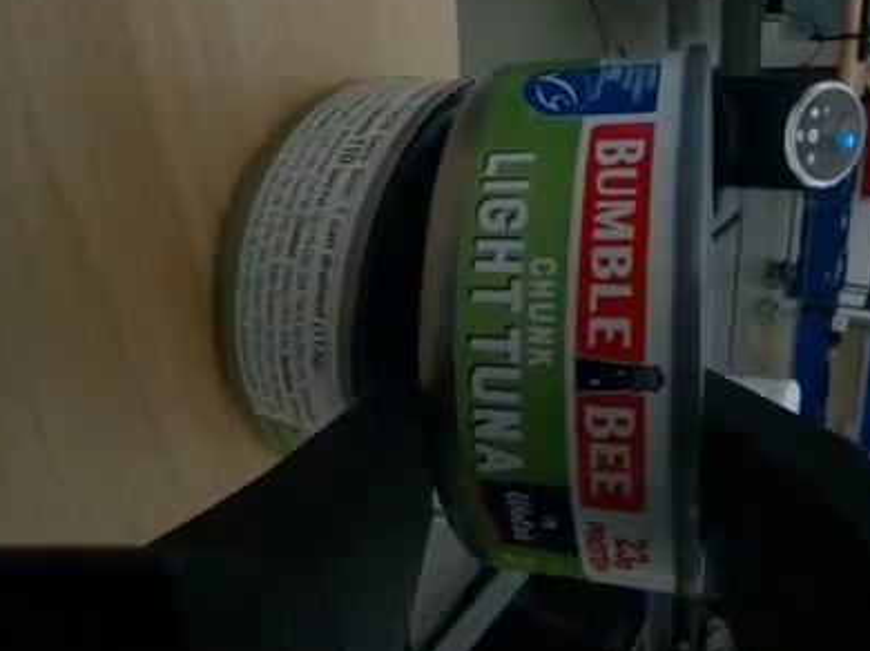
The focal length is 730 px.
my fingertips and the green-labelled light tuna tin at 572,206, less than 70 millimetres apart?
Yes.
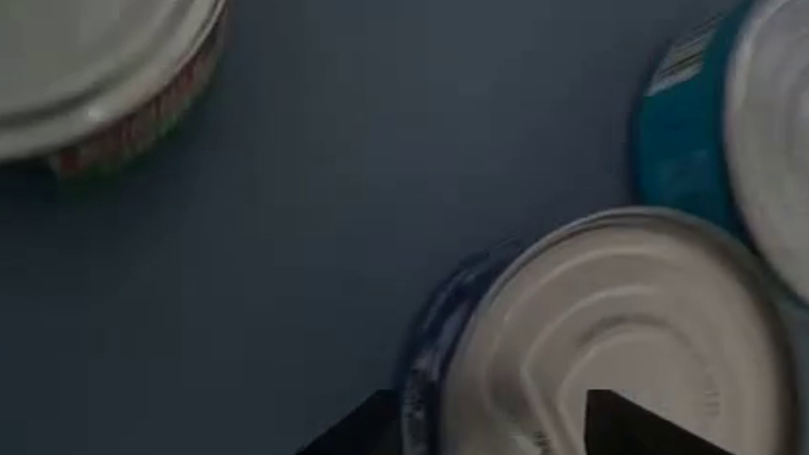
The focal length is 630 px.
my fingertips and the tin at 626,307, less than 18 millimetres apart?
No.
